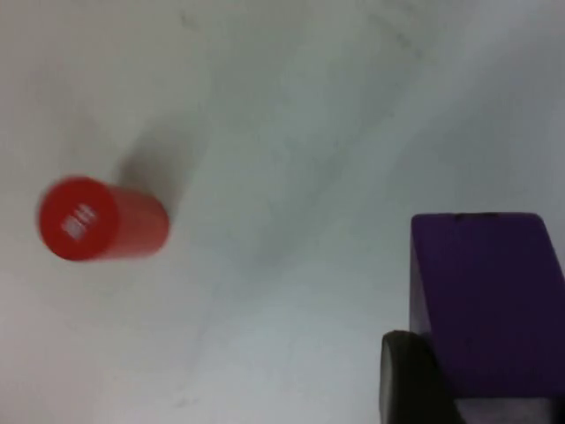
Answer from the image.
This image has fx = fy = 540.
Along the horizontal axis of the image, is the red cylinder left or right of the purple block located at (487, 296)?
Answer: Left.
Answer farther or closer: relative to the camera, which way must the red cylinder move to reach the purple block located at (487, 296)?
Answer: Closer.
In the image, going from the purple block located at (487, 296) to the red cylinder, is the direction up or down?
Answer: Up.
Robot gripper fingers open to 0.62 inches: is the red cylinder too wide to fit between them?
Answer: Yes.
